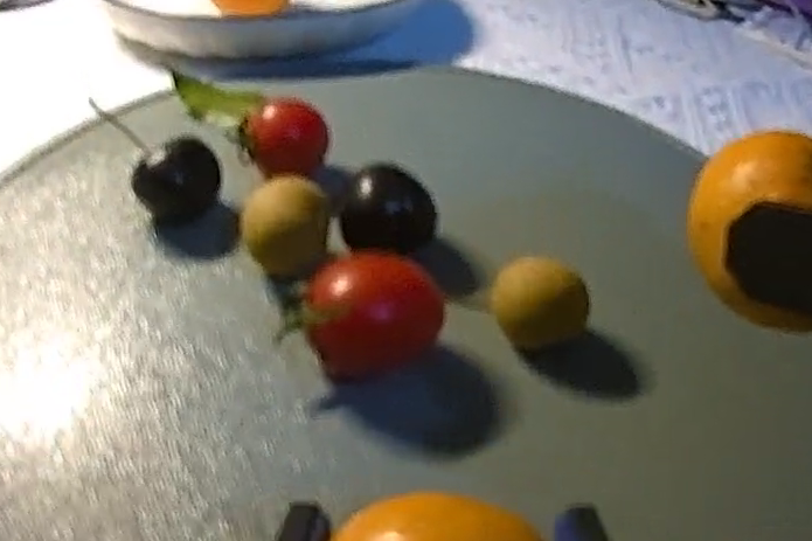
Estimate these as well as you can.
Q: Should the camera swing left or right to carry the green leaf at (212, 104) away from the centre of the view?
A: Right.
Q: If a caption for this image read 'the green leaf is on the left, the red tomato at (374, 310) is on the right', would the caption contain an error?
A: No.
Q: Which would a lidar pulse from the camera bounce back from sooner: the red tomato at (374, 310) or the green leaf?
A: The red tomato.
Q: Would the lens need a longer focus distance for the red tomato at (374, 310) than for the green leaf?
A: No.
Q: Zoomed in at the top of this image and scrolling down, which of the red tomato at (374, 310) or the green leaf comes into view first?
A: The green leaf.
